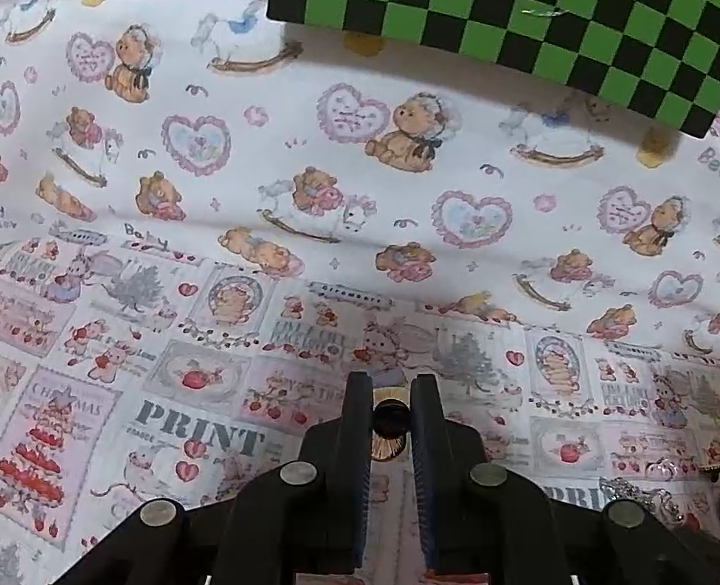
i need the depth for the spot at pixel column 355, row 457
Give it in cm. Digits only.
8.7
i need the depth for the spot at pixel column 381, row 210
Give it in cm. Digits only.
20.4
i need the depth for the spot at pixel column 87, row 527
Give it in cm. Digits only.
12.8
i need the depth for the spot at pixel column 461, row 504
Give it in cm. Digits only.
7.3
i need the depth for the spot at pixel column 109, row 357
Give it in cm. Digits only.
18.3
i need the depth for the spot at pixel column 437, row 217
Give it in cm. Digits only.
20.3
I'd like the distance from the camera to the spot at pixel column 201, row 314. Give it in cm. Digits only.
21.2
